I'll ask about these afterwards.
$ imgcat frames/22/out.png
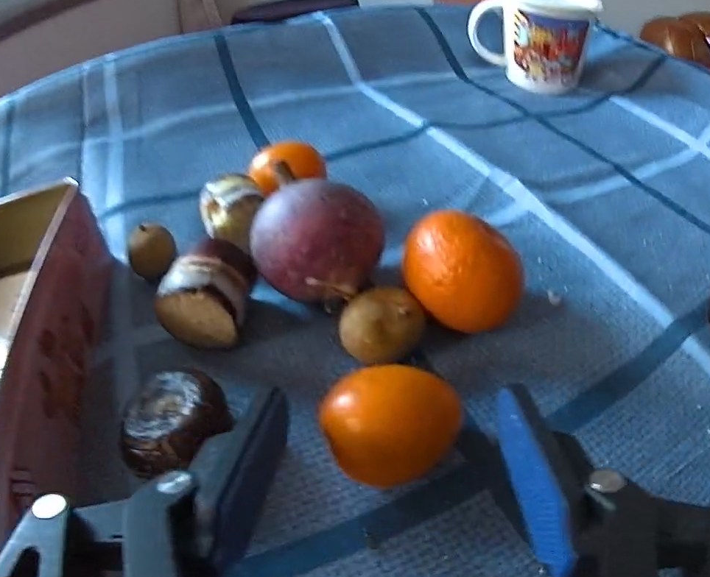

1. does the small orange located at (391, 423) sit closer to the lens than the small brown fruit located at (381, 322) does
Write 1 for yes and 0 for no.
1
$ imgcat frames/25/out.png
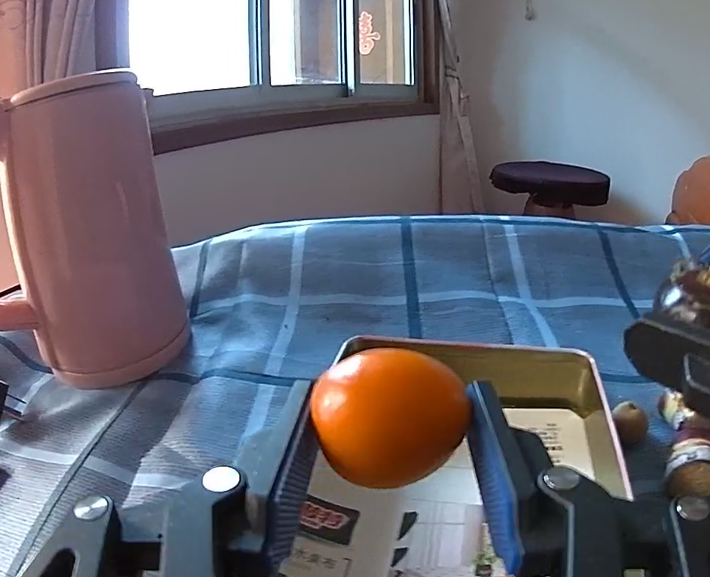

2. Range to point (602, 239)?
409mm
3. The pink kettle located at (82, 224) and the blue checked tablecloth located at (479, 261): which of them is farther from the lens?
the blue checked tablecloth
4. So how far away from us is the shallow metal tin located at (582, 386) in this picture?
238mm
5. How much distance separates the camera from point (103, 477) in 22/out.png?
126mm
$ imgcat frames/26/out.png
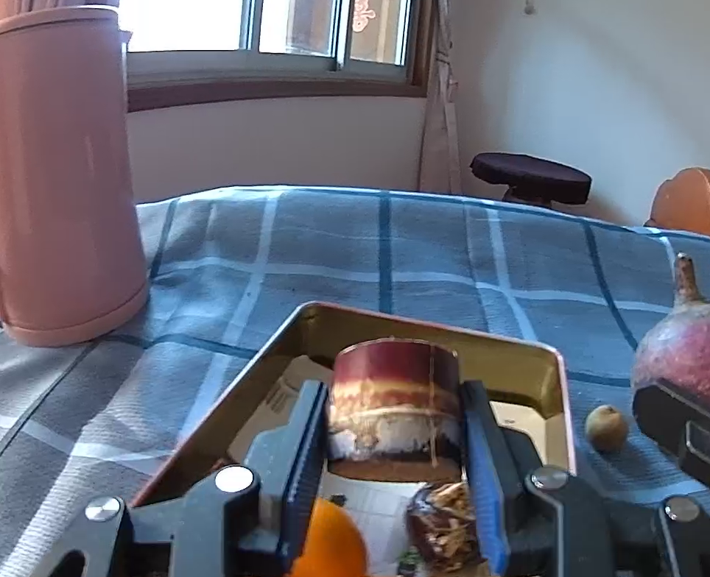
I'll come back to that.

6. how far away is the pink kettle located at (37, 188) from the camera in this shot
236mm
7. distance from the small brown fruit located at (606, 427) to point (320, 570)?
168mm
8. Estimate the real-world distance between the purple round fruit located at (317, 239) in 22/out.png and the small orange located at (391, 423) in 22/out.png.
70mm
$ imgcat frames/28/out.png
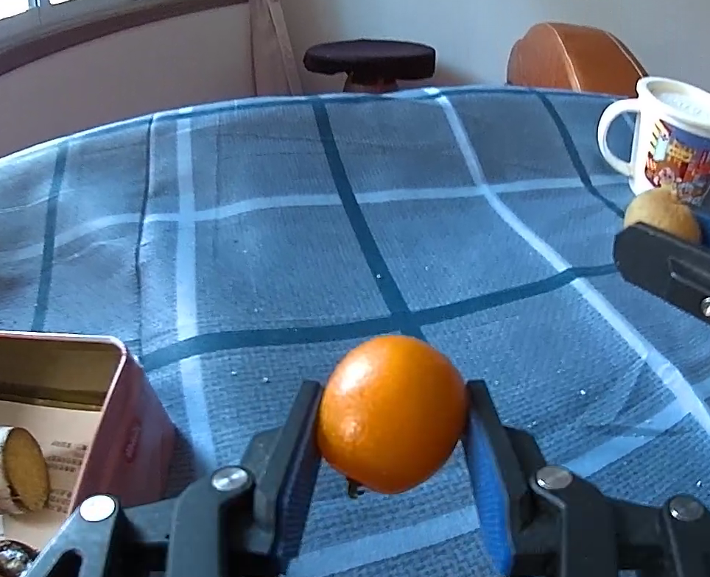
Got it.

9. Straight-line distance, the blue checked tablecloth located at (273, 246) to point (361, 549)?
174mm
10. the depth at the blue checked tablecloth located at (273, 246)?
256mm
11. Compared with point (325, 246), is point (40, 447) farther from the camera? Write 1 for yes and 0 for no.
0
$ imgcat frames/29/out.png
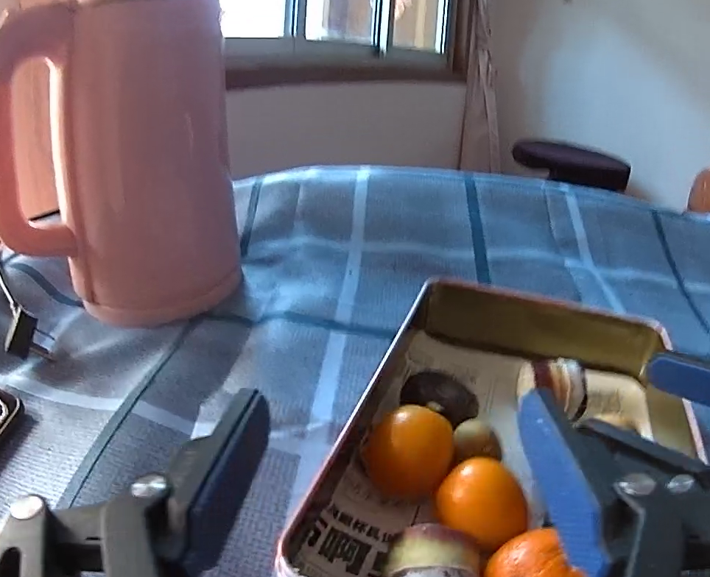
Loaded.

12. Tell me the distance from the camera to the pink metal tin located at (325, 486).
149mm
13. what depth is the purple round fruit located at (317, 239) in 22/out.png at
152mm
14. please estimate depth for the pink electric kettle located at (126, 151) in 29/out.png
246mm
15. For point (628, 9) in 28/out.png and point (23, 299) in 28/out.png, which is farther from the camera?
point (628, 9) in 28/out.png
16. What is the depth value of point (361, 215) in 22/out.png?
161mm
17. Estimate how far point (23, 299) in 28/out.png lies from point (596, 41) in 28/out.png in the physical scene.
1452mm
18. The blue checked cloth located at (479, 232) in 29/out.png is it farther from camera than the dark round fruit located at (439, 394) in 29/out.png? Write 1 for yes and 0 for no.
1
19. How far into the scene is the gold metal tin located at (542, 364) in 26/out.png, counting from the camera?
228mm
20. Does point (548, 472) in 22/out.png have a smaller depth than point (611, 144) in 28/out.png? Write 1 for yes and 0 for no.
1
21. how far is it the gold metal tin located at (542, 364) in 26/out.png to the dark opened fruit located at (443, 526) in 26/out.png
115mm
